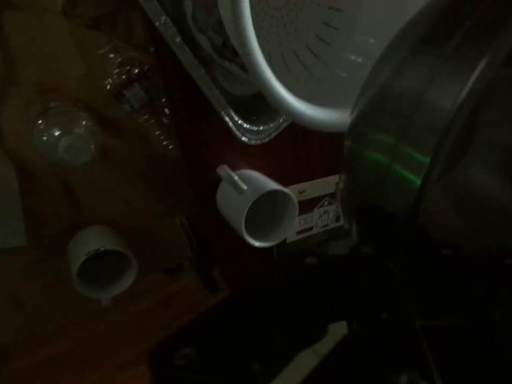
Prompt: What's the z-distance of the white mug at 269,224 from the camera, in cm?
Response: Looks like 54.8 centimetres.

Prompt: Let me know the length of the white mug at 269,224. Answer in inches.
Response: I'd say 4.5 inches.

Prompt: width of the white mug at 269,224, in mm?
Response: I'd say 78 millimetres.

